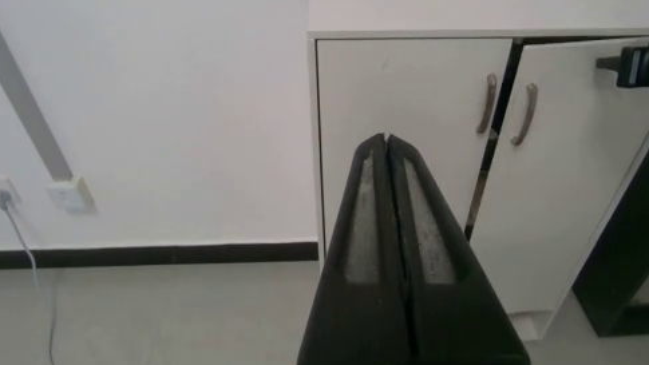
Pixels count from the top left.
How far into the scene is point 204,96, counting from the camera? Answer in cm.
82.4 cm or so.

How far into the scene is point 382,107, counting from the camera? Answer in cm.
53.1 cm or so.

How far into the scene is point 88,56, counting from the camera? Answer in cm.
77.4 cm or so.

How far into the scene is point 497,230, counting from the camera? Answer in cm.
69.7 cm or so.

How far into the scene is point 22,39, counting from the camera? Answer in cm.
75.6 cm or so.

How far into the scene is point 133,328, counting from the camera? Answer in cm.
102.6 cm or so.

